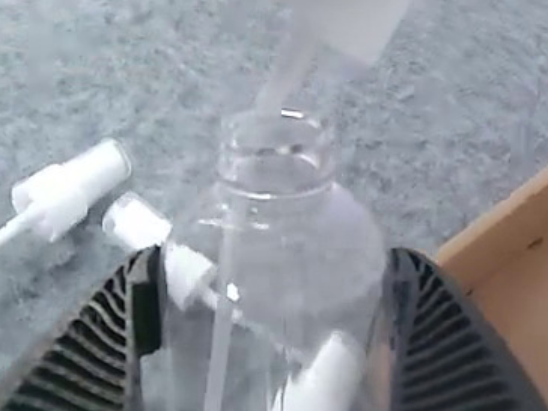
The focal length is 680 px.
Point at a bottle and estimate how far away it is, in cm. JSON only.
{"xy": [274, 262], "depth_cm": 11.6}
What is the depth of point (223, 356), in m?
0.12
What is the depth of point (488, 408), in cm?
8.6
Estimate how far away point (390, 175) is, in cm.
35.0
